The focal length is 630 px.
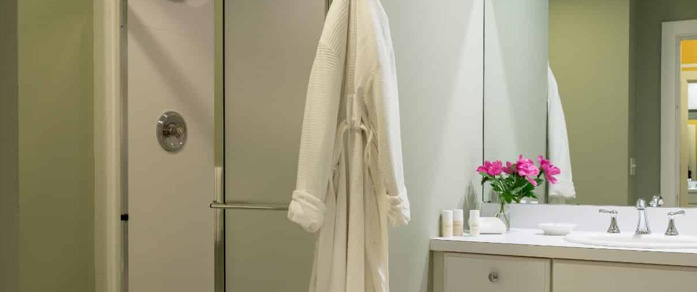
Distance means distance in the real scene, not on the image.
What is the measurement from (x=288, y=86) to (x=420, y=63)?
0.55 m

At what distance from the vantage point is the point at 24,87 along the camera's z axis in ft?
8.76

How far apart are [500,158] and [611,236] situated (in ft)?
1.98

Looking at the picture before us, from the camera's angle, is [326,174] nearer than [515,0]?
Yes

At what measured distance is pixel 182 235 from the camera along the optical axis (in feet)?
10.1

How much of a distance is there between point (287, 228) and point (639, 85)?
157cm

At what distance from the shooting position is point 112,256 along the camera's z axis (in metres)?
2.98

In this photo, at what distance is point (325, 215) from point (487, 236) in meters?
0.87

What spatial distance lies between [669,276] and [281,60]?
5.18ft

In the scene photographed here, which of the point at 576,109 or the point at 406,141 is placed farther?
the point at 576,109

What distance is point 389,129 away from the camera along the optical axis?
5.90ft

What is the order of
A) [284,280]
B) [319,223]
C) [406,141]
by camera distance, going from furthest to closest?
[284,280] → [406,141] → [319,223]

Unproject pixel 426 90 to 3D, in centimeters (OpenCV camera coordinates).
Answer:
(28, -20, 228)

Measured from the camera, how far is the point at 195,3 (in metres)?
3.09

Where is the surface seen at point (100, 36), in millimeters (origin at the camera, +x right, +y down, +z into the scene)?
(-1142, -505, 2993)

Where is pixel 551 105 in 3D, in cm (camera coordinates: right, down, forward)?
(89, -18, 272)

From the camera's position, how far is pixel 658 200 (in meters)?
2.48

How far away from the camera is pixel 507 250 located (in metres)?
2.17

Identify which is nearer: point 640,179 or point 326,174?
point 326,174

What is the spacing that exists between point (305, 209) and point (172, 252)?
1542mm

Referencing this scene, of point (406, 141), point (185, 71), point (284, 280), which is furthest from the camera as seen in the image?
point (185, 71)

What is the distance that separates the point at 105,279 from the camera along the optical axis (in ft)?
9.84

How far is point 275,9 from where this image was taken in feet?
8.23
